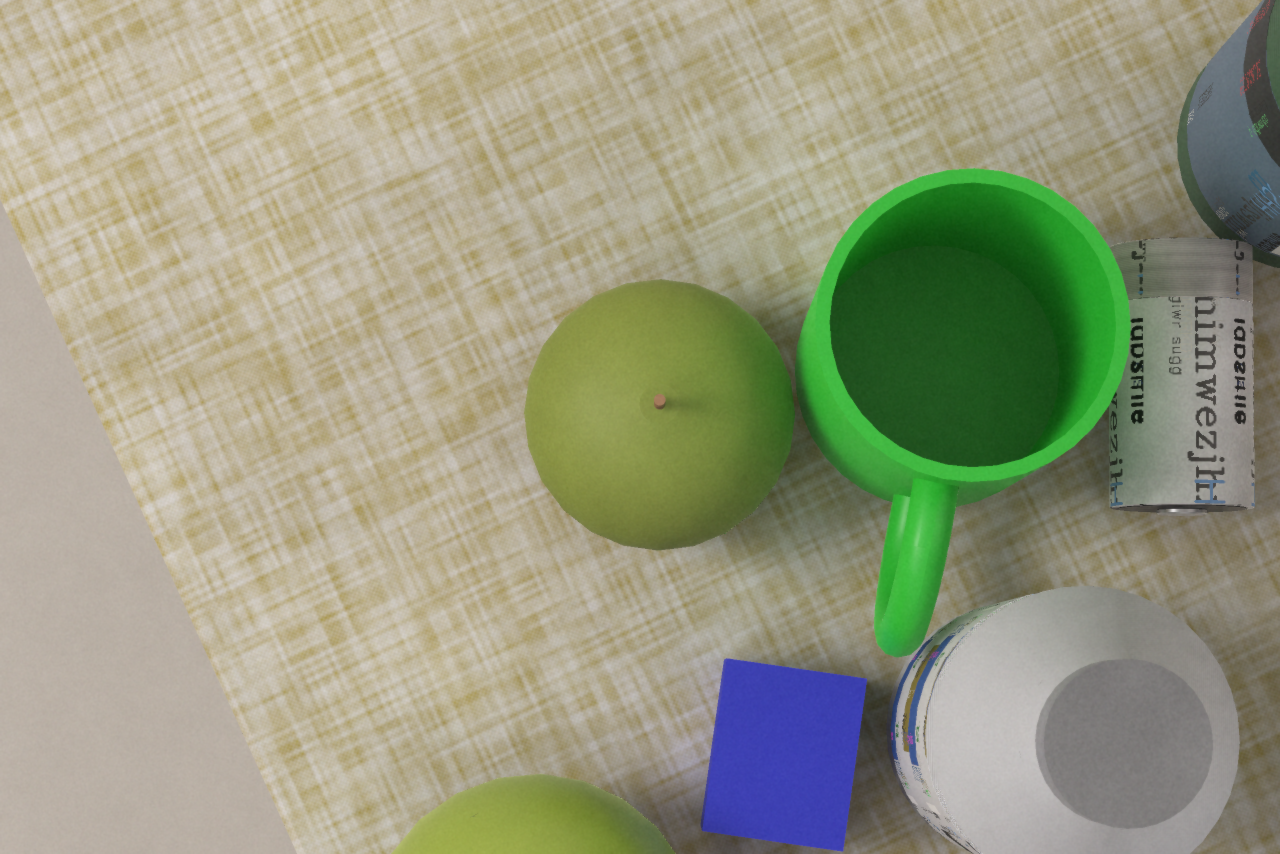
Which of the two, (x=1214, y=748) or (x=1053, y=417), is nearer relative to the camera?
(x=1214, y=748)

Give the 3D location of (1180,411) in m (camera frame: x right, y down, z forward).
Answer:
(0.122, -0.004, 0.725)

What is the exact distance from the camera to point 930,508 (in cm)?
67.1

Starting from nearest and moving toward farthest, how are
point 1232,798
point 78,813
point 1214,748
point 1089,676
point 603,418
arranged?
point 1089,676 < point 1214,748 < point 603,418 < point 1232,798 < point 78,813

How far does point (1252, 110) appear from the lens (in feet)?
2.204

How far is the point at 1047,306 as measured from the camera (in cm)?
74.8

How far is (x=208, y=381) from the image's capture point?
0.760 meters

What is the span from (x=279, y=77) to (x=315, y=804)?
173mm

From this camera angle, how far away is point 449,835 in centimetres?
69.5

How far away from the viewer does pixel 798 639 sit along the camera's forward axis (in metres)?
0.754

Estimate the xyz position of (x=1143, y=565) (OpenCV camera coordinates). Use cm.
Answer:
(11.8, 3.3, 75.5)

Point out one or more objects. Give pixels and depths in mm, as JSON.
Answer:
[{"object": "battery", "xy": [1185, 379], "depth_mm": 726}, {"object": "bottle", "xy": [1065, 728], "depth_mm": 569}]

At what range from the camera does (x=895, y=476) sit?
0.690 metres

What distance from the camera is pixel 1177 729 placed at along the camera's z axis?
1.866 feet

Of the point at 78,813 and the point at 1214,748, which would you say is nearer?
the point at 1214,748

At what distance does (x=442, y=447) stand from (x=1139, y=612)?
202 millimetres

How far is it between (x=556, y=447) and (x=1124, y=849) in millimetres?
171
